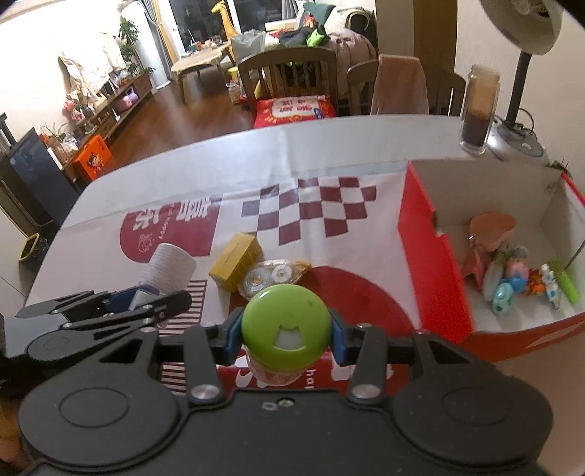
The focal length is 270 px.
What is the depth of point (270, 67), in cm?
148.0
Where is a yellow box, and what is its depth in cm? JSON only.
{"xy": [236, 260], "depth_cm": 32.0}
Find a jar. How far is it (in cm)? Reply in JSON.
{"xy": [168, 273], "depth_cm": 21.5}
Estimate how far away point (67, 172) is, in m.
1.83
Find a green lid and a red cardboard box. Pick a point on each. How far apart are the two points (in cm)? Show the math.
Green lid: pixel (285, 322), depth ~ 11.1 cm
Red cardboard box: pixel (431, 256), depth ~ 22.7 cm
Difference in the image plane ~ 13.6 cm
Depth difference = 22.7 - 11.1 = 11.6 cm
Distance = sqrt(difference in the image plane**2 + depth difference**2) = sqrt(13.6**2 + 11.6**2) = 17.9 cm
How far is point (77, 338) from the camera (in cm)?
12.2
